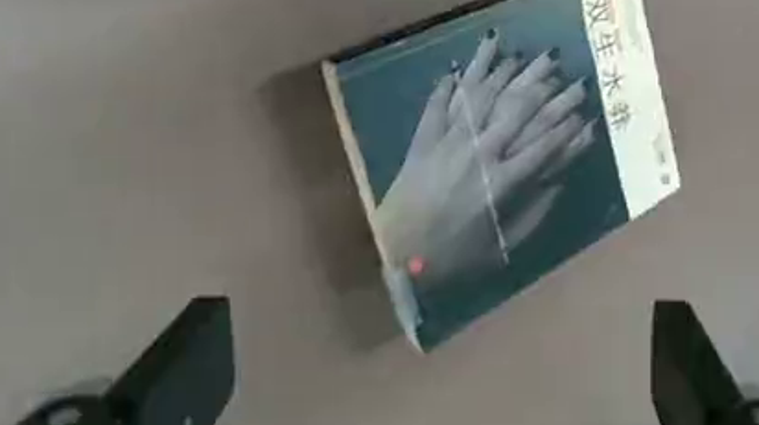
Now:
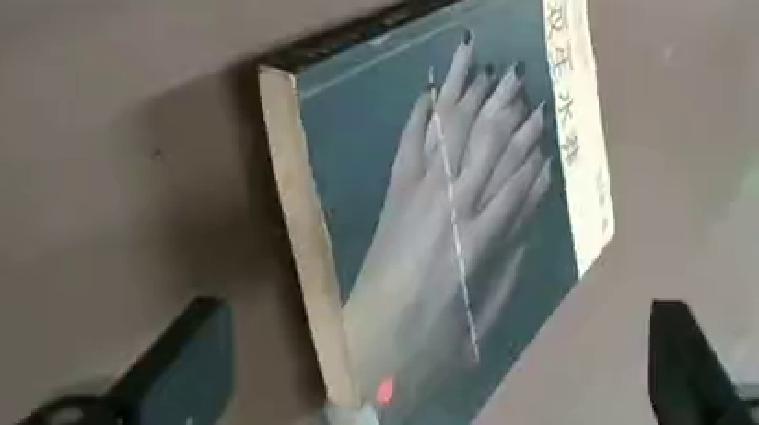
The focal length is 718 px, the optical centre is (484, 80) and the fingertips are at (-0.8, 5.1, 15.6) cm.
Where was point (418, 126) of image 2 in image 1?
[443, 96]
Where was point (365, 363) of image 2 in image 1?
[397, 245]
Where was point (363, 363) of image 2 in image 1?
[395, 245]
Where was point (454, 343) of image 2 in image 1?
[482, 245]
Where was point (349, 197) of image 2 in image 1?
[381, 141]
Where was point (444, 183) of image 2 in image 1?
[469, 136]
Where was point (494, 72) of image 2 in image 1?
[524, 57]
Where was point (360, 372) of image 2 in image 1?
[393, 249]
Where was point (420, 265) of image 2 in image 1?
[445, 190]
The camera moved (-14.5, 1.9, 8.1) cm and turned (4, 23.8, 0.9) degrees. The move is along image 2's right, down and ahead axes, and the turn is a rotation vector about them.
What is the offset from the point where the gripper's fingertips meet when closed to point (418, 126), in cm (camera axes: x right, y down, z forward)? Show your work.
Same point in image 1: (443, 96)
Lens distortion: small
Without the rotation = (443, 96) rotated by (-4, -23.8, -0.9) degrees = (117, 155)
Disparity in x = 117 - 418 = -301 px
Pixels from centre = 117 - 484 = -367 px
Depth = (focal length * move right - pixels from centre * move ahead) / disparity = (718 * (-14.5) - (-367) * 8.1) / (-301) = (-10411 - (-2972.7)) / (-301) = -7438.3 / (-301) = 24.7 cm
Right of the camera = (x - centre x) * depth / focal length = (418 - 484) * 24.7 / 718 = -2.3 cm
Down from the camera = (y - centre y) * depth / focal length = (126 - 80) * 24.7 / 718 = 1.6 cm
From the fingertips = (right, down, depth) - fingertips = (-2.3, 1.6, 24.7) - (-0.8, 5.1, 15.6) = (-1.5, -3.5, 9.1) cm
Would the fingertips close on that exact spot? no
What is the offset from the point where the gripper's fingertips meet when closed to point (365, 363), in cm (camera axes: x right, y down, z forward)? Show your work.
Same point in image 1: (397, 245)
Lens distortion: small
Without the rotation = (397, 245) rotated by (-4, -23.8, -0.9) degrees = (55, 334)
Disparity in x = 55 - 365 = -310 px
Pixels from centre = 55 - 484 = -429 px
Depth = (focal length * move right - pixels from centre * move ahead) / disparity = (718 * (-14.5) - (-429) * 8.1) / (-310) = (-10411 - (-3474.9)) / (-310) = -6936.1 / (-310) = 22.4 cm
Right of the camera = (x - centre x) * depth / focal length = (365 - 484) * 22.4 / 718 = -3.7 cm
Down from the camera = (y - centre y) * depth / focal length = (363 - 80) * 22.4 / 718 = 8.8 cm
From the fingertips = (right, down, depth) - fingertips = (-3.7, 8.8, 22.4) - (-0.8, 5.1, 15.6) = (-2.9, 3.7, 6.8) cm
Would the fingertips close on that exact spot? no
